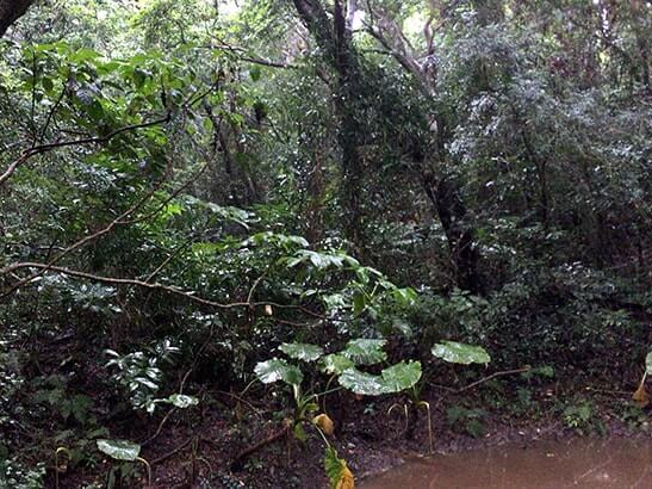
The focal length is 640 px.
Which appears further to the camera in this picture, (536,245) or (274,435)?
(536,245)

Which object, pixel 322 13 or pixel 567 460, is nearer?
pixel 567 460

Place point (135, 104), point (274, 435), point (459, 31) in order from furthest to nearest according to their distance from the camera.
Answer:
point (459, 31) > point (274, 435) > point (135, 104)

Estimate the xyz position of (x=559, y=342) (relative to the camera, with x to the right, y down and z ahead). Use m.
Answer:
(2.23, 0.94, 6.16)

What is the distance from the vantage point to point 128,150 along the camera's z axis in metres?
3.48

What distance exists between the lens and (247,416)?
454 centimetres

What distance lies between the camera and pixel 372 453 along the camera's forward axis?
15.6ft

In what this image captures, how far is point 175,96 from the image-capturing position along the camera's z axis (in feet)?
9.90

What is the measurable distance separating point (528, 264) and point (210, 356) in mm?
3259

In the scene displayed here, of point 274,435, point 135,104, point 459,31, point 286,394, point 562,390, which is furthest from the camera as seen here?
point 459,31

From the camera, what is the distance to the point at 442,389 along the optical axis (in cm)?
555

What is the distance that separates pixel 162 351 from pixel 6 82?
2236mm

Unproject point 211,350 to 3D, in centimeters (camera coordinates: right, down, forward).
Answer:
(-83, 76, 456)

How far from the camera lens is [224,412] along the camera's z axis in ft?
15.2

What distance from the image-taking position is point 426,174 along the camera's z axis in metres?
6.23

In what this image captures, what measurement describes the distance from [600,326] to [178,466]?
4.00 m

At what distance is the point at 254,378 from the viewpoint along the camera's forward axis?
468 cm

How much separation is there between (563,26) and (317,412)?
545cm

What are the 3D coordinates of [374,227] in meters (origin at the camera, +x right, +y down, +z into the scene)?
(0.46, -0.16, 6.05)

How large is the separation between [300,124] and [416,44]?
17.0 ft

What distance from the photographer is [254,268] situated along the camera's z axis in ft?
15.2

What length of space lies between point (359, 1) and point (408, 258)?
3.80 m

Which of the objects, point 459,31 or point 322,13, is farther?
point 459,31
